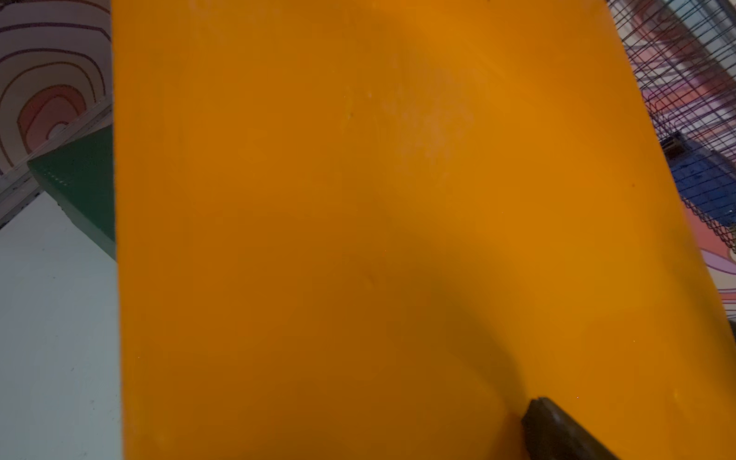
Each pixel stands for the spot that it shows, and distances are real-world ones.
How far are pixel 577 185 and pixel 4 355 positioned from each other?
1.651 feet

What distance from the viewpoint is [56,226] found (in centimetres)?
37.2

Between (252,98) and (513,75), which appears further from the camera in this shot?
(513,75)

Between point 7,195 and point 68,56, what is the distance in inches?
7.21

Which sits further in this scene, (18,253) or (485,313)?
(18,253)

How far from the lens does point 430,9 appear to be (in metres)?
0.119

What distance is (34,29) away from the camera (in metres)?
0.363

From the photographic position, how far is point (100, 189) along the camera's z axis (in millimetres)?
302

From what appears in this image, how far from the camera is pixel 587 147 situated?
15.1 centimetres

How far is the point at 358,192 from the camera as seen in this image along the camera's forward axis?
8.4 cm

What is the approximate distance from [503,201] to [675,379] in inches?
4.62

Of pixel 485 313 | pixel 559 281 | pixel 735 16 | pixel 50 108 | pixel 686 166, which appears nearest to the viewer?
pixel 485 313

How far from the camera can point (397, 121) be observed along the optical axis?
0.317 ft

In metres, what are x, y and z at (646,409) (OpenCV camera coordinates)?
(0.112, 0.068, 0.121)

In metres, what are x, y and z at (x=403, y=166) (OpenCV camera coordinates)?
(0.011, -0.018, 0.094)

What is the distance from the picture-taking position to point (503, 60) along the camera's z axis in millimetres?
136

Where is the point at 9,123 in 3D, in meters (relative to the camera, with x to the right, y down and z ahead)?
(-0.435, -0.120, 0.388)

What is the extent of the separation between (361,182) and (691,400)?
0.181m

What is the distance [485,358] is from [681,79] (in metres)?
0.495

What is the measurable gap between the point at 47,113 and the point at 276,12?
1.783 ft

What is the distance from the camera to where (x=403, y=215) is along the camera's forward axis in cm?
9.0

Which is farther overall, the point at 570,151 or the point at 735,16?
the point at 735,16

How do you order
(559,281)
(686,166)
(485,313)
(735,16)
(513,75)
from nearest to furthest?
(485,313)
(559,281)
(513,75)
(686,166)
(735,16)
